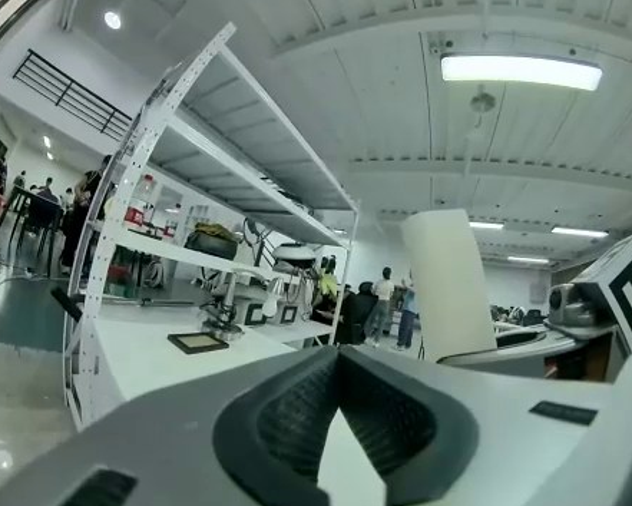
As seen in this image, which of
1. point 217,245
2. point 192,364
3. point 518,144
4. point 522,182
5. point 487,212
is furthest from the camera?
point 487,212

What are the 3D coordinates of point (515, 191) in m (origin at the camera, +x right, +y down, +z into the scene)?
(3.039, -0.896, 2.456)

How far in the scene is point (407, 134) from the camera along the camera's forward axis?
217.5 centimetres

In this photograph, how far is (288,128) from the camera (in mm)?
1109

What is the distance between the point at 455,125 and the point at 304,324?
254.6cm

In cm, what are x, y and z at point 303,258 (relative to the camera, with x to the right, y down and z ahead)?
(-9.1, 4.1, 150.8)

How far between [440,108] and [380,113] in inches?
25.06

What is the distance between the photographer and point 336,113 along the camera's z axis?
7.096ft

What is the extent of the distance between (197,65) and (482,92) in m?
1.81

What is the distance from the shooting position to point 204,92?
0.94 metres

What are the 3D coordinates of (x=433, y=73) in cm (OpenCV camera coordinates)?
(97.9, -151.3, 132.2)

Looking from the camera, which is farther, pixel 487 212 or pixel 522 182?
pixel 487 212

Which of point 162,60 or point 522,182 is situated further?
point 522,182

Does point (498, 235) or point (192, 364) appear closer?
point (192, 364)

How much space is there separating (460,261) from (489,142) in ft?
9.10

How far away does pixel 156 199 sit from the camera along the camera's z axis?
500.9cm

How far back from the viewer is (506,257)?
13.120 feet

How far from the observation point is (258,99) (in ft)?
3.04

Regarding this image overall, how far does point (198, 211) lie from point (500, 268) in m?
7.52

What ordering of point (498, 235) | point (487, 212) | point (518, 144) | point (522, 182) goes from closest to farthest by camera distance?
1. point (518, 144)
2. point (522, 182)
3. point (487, 212)
4. point (498, 235)

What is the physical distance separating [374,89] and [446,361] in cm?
231.2

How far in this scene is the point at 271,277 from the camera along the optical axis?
3.863 feet

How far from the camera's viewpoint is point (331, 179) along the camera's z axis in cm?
165.3
